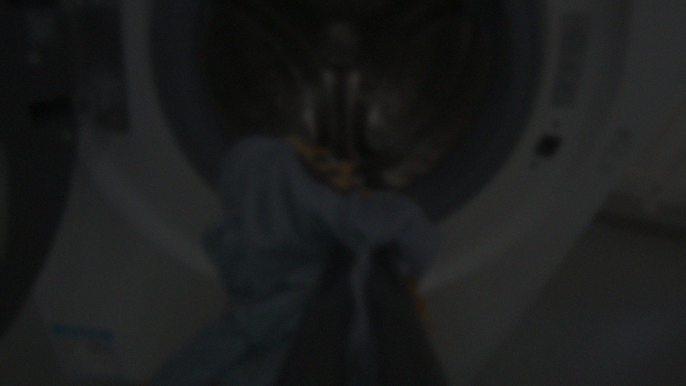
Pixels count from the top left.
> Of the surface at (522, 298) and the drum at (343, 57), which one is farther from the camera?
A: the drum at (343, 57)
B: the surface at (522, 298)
A
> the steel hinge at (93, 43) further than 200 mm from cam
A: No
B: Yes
B
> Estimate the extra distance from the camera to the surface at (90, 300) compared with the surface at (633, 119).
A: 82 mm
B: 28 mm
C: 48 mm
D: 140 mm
A
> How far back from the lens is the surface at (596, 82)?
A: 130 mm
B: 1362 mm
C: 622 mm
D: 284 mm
D
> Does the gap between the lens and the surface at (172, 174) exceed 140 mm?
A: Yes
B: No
A
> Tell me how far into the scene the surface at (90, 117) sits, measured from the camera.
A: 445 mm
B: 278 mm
B
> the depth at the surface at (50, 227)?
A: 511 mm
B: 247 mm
B
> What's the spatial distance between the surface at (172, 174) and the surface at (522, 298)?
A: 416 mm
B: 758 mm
A
